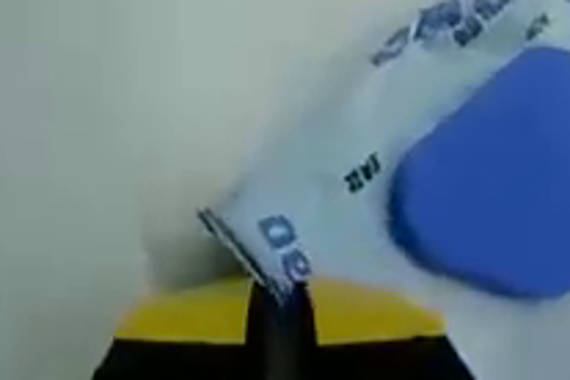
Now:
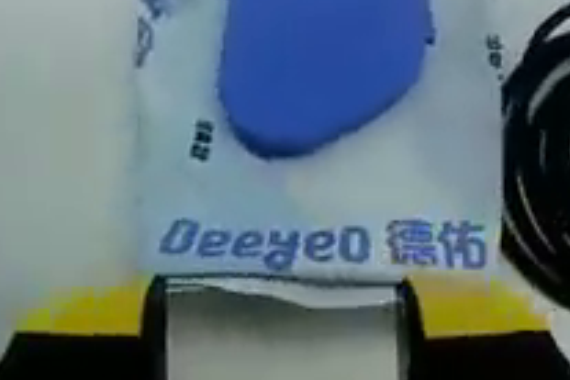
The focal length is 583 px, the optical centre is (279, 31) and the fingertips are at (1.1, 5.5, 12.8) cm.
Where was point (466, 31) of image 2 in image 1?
out of view
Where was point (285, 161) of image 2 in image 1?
[410, 260]
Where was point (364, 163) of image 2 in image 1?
[467, 323]
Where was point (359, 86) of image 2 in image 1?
[513, 260]
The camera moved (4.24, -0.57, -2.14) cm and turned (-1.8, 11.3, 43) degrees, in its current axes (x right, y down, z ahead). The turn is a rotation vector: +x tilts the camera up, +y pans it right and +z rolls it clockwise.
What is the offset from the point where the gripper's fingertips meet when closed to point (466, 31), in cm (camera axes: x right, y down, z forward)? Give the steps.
Same point in image 1: out of view, so can't triangulate
Depth by eye ≈ 19.5 cm
Right of the camera ≈ 6.5 cm
Down from the camera ≈ 0.0 cm
Offset = (right, down, depth) - fingertips = (6.5, 0.0, 19.5) - (1.1, 5.5, 12.8) = (5.4, -5.5, 6.7) cm
Between the fingers? no
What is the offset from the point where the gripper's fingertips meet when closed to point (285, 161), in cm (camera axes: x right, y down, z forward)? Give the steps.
Same point in image 1: (410, 260)
Lens distortion: too large to triangulate
Depth by eye ≈ 17.9 cm
Right of the camera = (x - centre x) · depth / focal length = (285 - 279) · 17.9 / 583 = 0.2 cm
Down from the camera = (y - centre y) · depth / focal length = (161 - 31) · 17.9 / 583 = 4.0 cm
Offset = (right, down, depth) - fingertips = (0.2, 4.0, 17.9) - (1.1, 5.5, 12.8) = (-0.9, -1.5, 5.1) cm
Between the fingers? no
